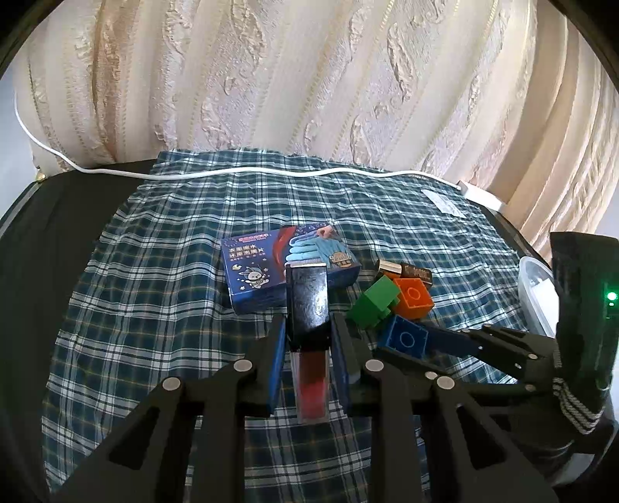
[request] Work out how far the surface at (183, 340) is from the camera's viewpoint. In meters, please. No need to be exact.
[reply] 0.14
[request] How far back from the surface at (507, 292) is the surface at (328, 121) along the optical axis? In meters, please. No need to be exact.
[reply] 0.10
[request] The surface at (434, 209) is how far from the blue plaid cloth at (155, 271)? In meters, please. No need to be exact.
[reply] 0.41
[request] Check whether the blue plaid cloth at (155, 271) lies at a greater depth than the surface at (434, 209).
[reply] no
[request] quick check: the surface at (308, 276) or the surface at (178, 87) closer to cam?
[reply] surface at (308, 276)
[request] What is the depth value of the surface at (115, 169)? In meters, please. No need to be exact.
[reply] 0.29
